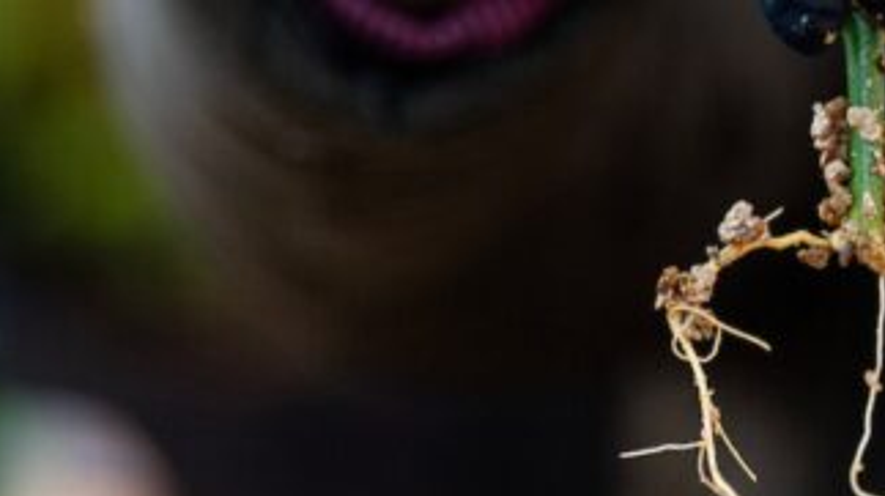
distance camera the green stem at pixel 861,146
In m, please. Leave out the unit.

0.350

